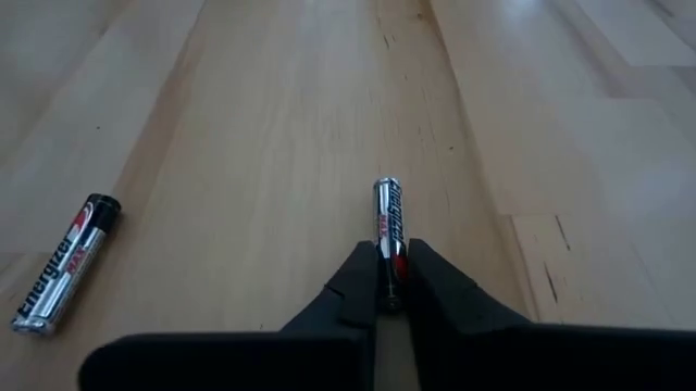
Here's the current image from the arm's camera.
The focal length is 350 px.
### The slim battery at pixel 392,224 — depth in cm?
10.6

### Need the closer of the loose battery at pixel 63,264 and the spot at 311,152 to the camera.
loose battery at pixel 63,264

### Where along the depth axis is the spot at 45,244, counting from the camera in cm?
10.9

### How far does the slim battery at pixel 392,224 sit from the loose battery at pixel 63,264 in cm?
9.3

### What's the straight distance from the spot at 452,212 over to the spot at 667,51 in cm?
15.3

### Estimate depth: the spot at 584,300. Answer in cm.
10.2

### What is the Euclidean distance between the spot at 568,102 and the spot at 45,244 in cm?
20.0

